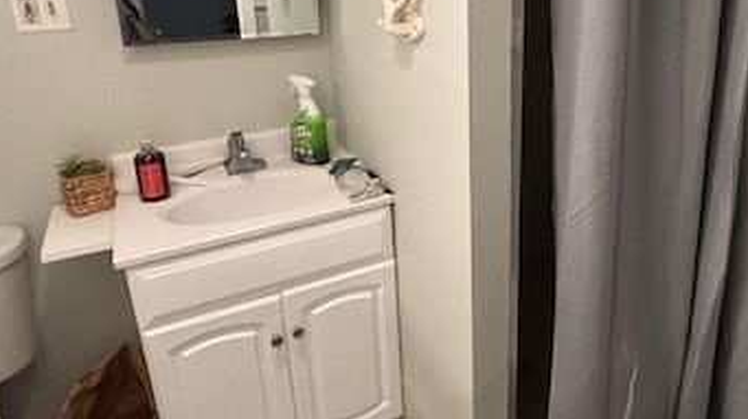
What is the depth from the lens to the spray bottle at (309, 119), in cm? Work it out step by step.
Edge pixels: (302, 75), (311, 165)
Physical span across the view ≈ 28.0 cm
Apparent span = √((311 − 302)² + (165 − 75)²) = 90 px
Focal length ≈ 530 px
Distance = focal length × physical span / apparent span = 530 × 28.0 / 90 = 164.9 cm
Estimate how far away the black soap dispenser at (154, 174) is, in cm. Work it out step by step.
Edge pixels: (146, 137), (156, 202)
Physical span across the view ≈ 17.8 cm
Apparent span = √((156 − 146)² + (202 − 137)²) = 66 px
Distance = focal length × physical span / apparent span = 530 × 17.8 / 66 = 142.9 cm
